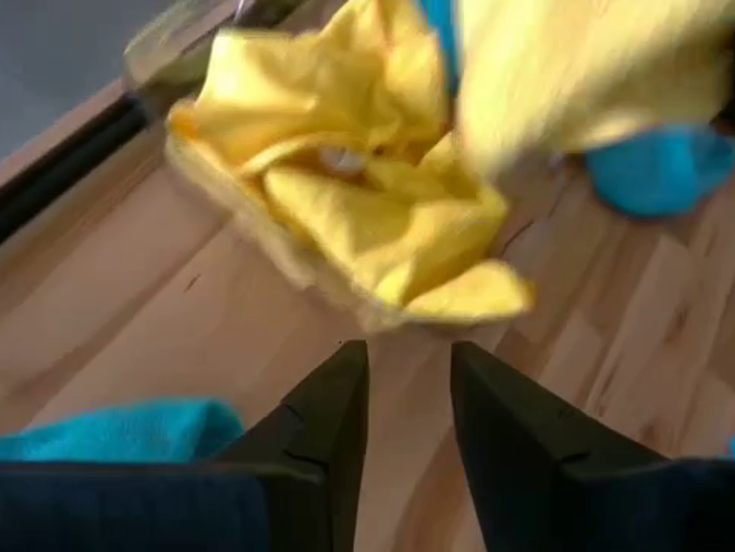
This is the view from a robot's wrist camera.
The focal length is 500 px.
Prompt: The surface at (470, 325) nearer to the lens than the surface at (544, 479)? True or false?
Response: False

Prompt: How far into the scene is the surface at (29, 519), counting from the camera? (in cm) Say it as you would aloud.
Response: Four centimetres

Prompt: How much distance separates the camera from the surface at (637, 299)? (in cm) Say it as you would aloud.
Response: Forty-six centimetres

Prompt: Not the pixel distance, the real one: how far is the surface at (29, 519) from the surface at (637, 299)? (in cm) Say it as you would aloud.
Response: Fifty centimetres

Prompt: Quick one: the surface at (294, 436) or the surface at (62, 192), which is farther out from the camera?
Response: The surface at (62, 192)

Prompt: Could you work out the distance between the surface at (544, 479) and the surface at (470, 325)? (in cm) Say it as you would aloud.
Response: Thirty-four centimetres

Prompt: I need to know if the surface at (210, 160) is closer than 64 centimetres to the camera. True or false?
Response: True

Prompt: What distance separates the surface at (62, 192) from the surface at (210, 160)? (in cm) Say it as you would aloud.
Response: Fourteen centimetres

